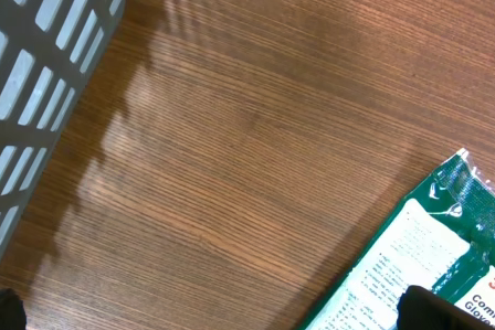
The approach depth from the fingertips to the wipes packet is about 13cm.
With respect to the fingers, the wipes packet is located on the right.
